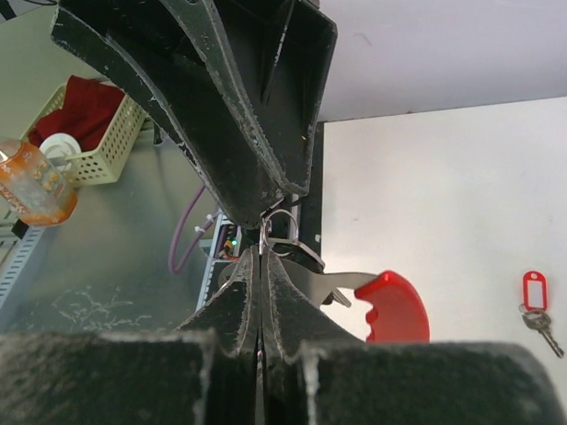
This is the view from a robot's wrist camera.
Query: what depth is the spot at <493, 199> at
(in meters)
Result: I'd say 0.561 meters.
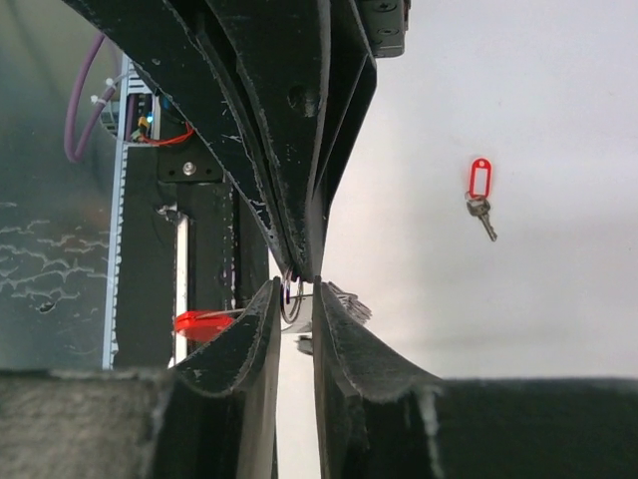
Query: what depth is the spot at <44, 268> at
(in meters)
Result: I'd say 0.421 meters.
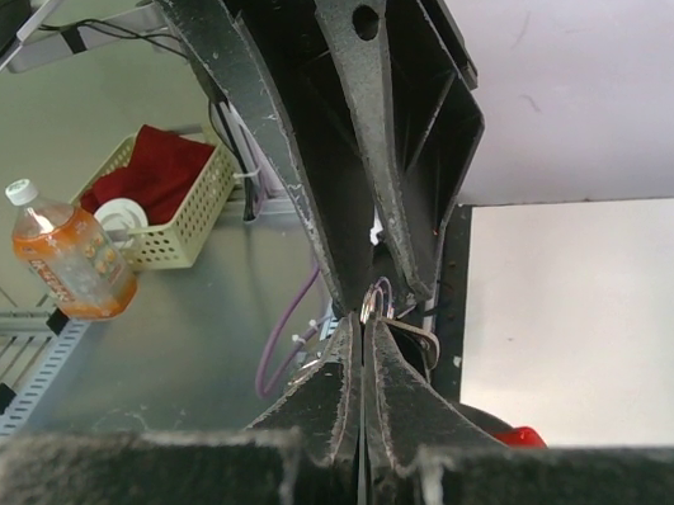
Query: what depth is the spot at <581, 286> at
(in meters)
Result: I'd say 0.603 meters.
